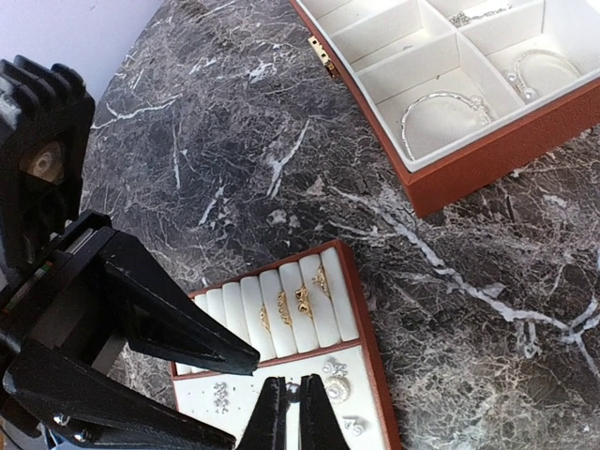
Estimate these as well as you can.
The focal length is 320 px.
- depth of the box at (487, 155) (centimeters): 13.6
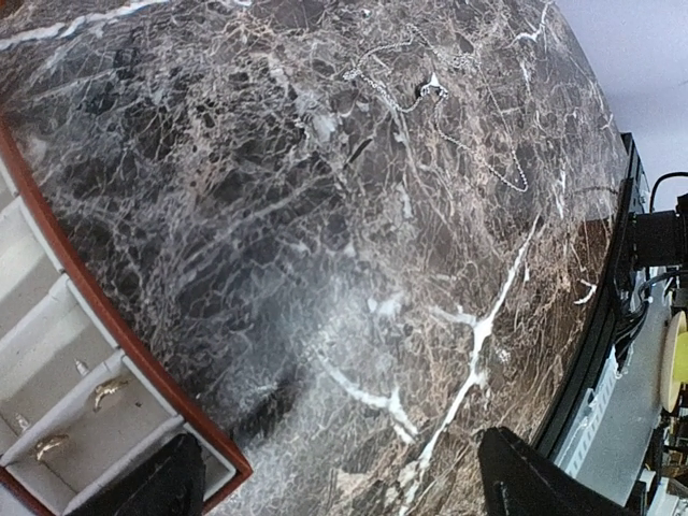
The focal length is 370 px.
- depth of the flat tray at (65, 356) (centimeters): 9.1
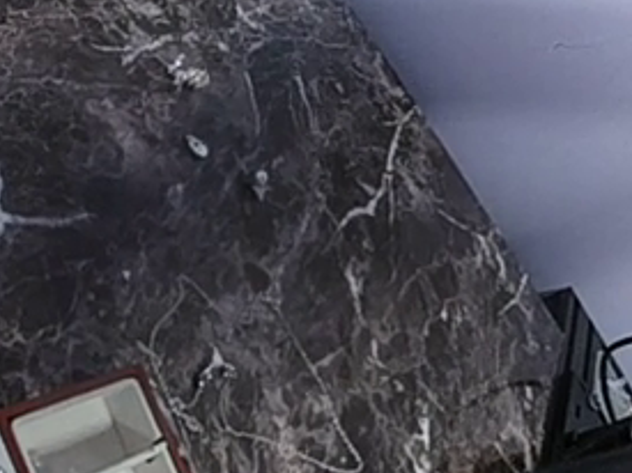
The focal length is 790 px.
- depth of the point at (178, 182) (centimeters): 35.4
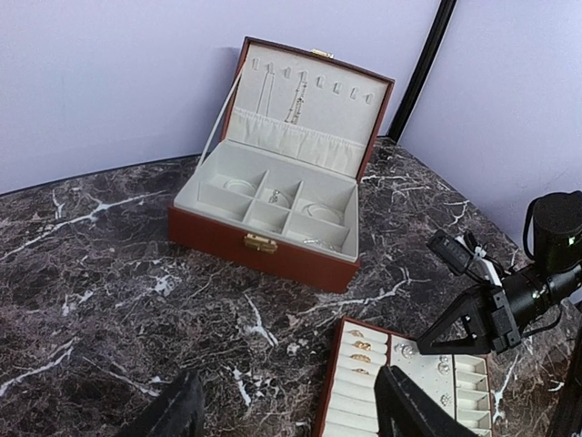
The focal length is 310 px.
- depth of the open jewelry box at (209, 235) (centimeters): 35.9
